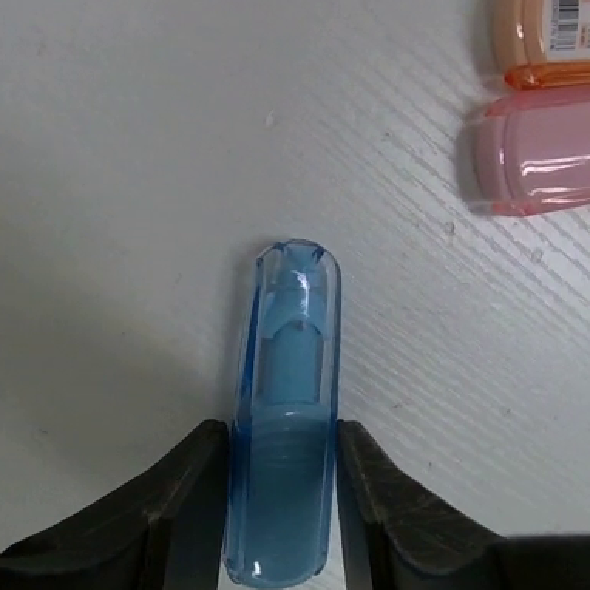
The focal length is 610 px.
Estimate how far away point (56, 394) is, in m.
0.146
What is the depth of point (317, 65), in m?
0.135
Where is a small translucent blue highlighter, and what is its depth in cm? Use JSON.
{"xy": [281, 464], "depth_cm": 14.3}
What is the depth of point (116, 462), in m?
0.152
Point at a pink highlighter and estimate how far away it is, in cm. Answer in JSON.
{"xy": [556, 149], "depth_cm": 13.4}
